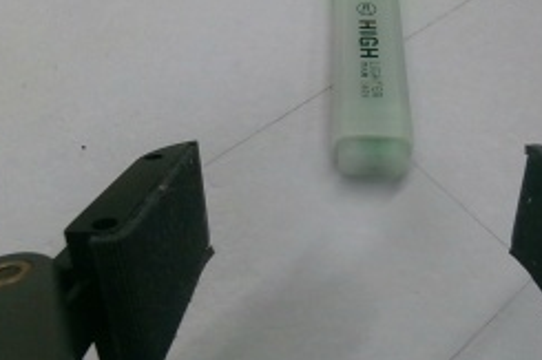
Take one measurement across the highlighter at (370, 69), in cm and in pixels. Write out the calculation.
Actual span ≈ 2.6 cm
Edge pixels: (330, 69), (405, 69)
Span in pixels = 405 − 330 = 75 px
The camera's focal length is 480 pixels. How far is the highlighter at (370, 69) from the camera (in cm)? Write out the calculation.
Distance = focal length × actual span ÷ span in pixels = 480 × 2.6 ÷ 75 = 16.6 cm
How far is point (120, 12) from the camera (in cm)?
18.6
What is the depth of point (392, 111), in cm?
15.0
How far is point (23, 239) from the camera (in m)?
0.140
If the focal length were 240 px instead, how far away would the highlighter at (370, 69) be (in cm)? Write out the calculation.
Distance = focal length × actual span ÷ span in pixels = 240 × 2.6 ÷ 75 = 8.3 cm
